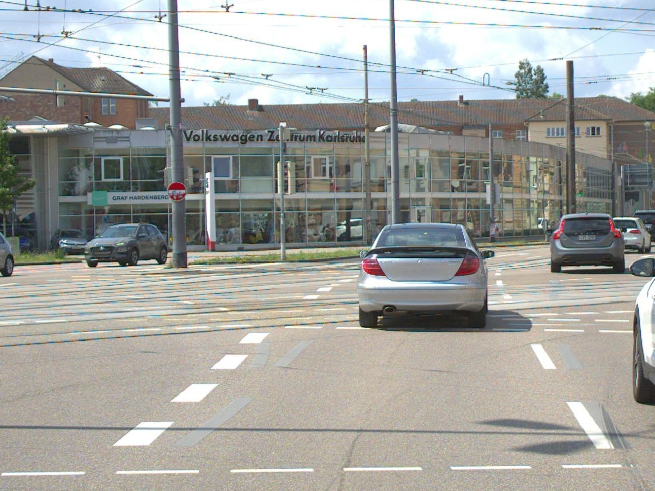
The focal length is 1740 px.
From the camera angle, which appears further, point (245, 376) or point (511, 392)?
point (245, 376)

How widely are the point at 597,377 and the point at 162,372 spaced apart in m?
4.32

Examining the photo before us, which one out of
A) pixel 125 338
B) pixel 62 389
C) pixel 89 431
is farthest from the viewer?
pixel 125 338

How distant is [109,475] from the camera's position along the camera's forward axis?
35.2 ft

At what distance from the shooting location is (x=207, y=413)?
14.2 meters

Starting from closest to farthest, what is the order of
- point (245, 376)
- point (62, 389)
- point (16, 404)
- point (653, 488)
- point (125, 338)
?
point (653, 488)
point (16, 404)
point (62, 389)
point (245, 376)
point (125, 338)

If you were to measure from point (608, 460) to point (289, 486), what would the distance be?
2.27 m

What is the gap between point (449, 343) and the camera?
816 inches

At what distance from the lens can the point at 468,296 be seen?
867 inches

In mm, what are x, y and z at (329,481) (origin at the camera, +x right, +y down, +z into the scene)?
(12, 1392, 10288)

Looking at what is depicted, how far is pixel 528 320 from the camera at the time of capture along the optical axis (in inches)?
957

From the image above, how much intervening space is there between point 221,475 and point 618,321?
14202 mm

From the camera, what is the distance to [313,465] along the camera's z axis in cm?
1102

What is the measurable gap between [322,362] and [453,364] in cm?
143

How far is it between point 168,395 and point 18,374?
2.34 m

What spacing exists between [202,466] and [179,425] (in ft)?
7.54

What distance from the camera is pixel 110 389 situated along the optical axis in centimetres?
1595

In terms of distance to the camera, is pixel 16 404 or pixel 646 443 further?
pixel 16 404

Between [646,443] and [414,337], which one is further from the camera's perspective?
[414,337]

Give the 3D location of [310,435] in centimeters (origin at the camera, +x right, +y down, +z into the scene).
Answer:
(-13, 137, 1265)

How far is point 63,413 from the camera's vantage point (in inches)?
559

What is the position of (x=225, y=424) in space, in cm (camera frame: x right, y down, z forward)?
(-78, 136, 1329)

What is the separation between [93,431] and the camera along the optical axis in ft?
42.5
